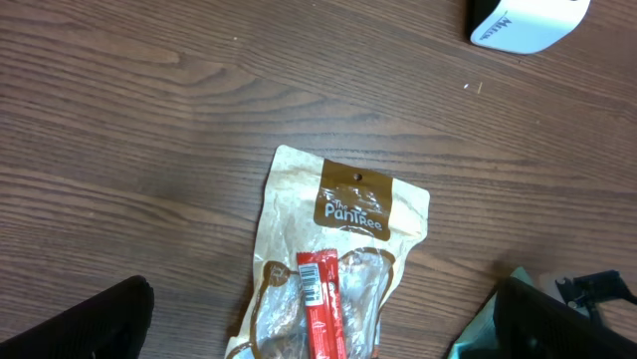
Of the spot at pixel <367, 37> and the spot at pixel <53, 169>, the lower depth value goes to the spot at pixel <53, 169>.
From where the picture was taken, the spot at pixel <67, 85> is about 251 mm away.
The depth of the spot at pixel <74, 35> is 253 mm.
